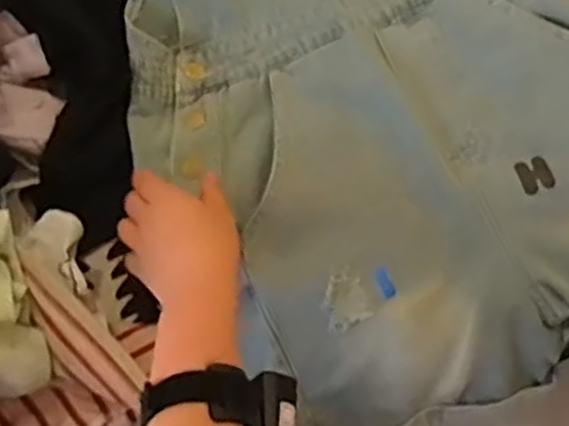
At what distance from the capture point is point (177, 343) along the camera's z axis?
461 mm

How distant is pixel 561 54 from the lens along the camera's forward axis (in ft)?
1.859

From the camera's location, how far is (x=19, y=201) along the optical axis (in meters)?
0.633

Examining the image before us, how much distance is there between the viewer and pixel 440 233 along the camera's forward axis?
0.572m

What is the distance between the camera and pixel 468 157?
1.897ft

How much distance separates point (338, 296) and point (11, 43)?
335mm

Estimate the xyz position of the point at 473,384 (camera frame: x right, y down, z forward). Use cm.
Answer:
(16.0, 14.4, 58.9)

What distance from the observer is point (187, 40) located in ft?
2.094

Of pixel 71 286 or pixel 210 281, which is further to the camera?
pixel 71 286

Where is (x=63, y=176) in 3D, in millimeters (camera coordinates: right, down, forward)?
(-178, -33, 620)

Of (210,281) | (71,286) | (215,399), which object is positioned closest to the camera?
(215,399)

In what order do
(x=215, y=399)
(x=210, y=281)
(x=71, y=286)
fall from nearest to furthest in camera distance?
(x=215, y=399) < (x=210, y=281) < (x=71, y=286)

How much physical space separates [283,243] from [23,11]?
296mm

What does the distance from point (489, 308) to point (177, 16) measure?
36.8 centimetres

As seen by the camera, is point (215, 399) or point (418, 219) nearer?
point (215, 399)

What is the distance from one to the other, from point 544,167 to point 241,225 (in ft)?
0.843

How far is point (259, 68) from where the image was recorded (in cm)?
62.5

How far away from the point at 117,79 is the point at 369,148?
0.227 meters

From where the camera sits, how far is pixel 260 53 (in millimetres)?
624

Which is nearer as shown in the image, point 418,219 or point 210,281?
point 210,281

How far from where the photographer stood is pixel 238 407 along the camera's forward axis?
439mm

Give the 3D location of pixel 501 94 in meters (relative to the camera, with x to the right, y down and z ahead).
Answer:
(0.189, -0.103, 0.583)

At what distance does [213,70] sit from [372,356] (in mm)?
286
